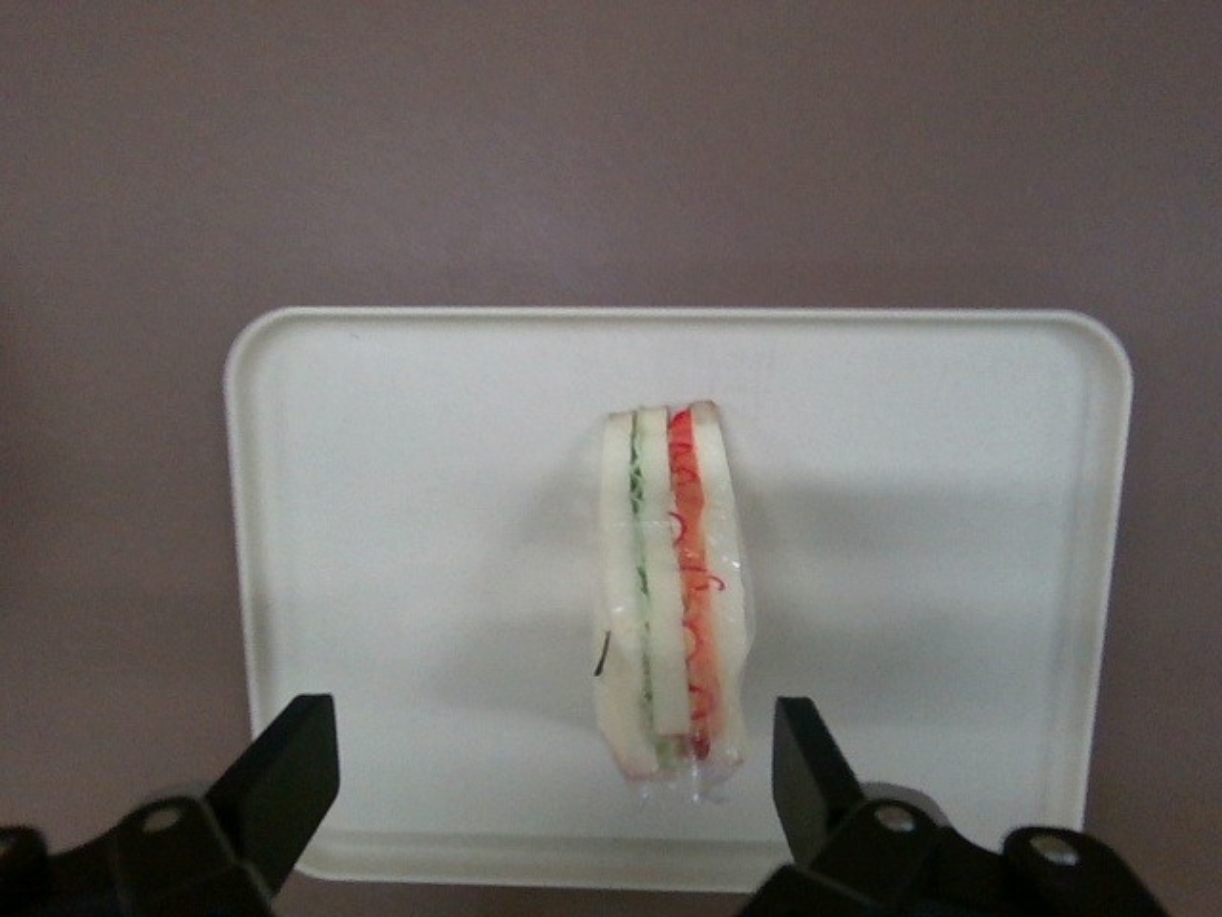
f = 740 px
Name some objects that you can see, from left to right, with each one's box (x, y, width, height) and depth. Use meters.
1. white plastic tray: [225, 308, 905, 582]; 0.312 m
2. wrapped sandwich: [594, 401, 156, 398]; 0.275 m

